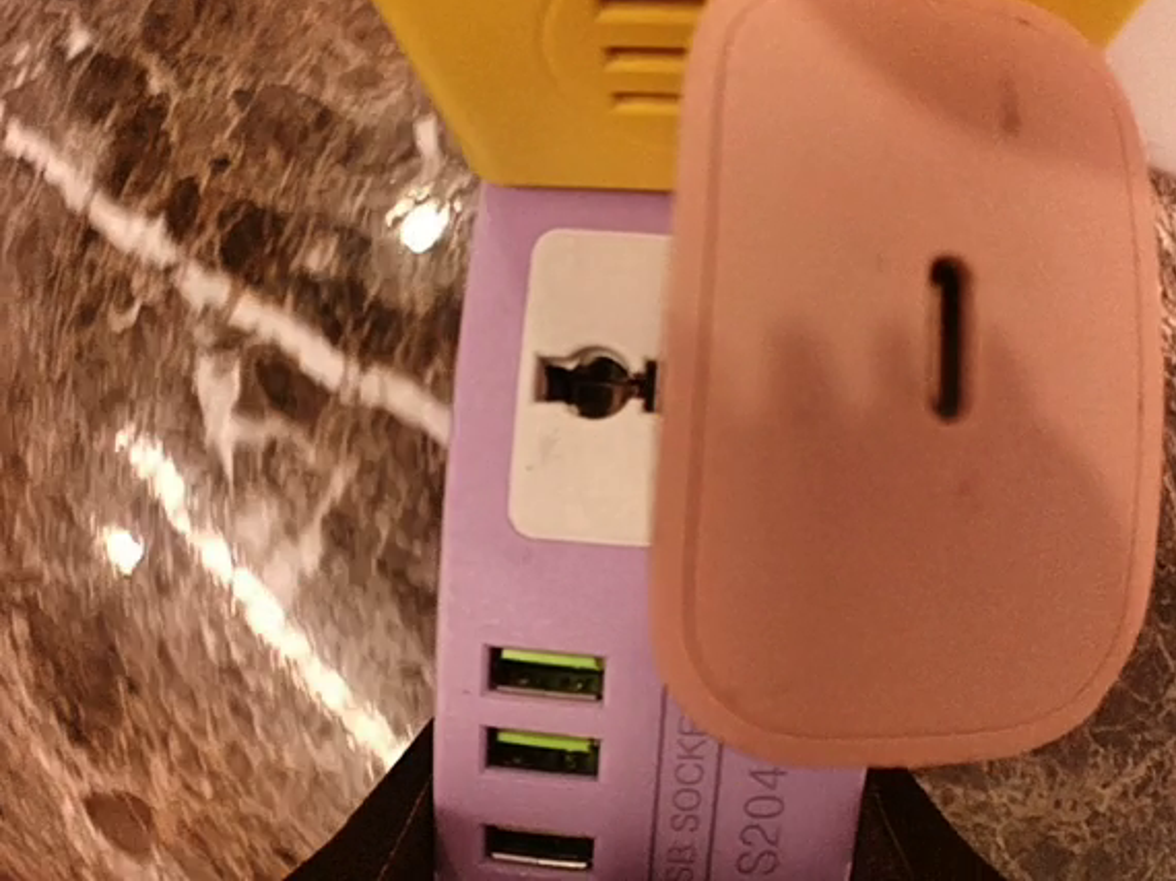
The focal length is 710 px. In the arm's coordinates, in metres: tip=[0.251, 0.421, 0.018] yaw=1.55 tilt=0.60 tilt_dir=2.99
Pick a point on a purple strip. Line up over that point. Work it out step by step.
Purple strip: pixel (570, 603)
Going straight down, the gripper lands at: (643, 746)
Error right in the image ~ -0.010 m
Error up in the image ~ 0.026 m
Image right, in the arm's axes = (cos(yaw), sin(yaw)) = (cos(1.55), sin(1.55)) = (0.021, 1.000)
Image up, in the arm's axes = (-sin(yaw), cos(yaw)) = (-1.000, 0.021)
Move = error right * image right + error up * image up = -0.010 * (0.021, 1.000) + 0.026 * (-1.000, 0.021) = (-0.026, -0.009) m
Target = tip + move = (0.251, 0.421) + (-0.026, -0.009) = (0.225, 0.412) m
Distance to move = sqrt((-0.026)**2 + (-0.009)**2) = 0.028 m
Lined up to begin with (within 0.02 m)? 0.028 >= 0.02, so no
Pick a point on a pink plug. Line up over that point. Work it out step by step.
Pink plug: pixel (908, 366)
Going straight down, the gripper lands at: (643, 746)
Error right in the image ~ 0.014 m
Error up in the image ~ 0.045 m
Image right, in the arm's axes = (cos(yaw), sin(yaw)) = (cos(1.55), sin(1.55)) = (0.021, 1.000)
Image up, in the arm's axes = (-sin(yaw), cos(yaw)) = (-1.000, 0.021)
Move = error right * image right + error up * image up = 0.014 * (0.021, 1.000) + 0.045 * (-1.000, 0.021) = (-0.045, 0.015) m
Target = tip + move = (0.251, 0.421) + (-0.045, 0.015) = (0.206, 0.436) m
Distance to move = sqrt((-0.045)**2 + 0.015**2) = 0.047 m
Lined up to begin with (within 0.02 m)? 0.047 >= 0.02, so no
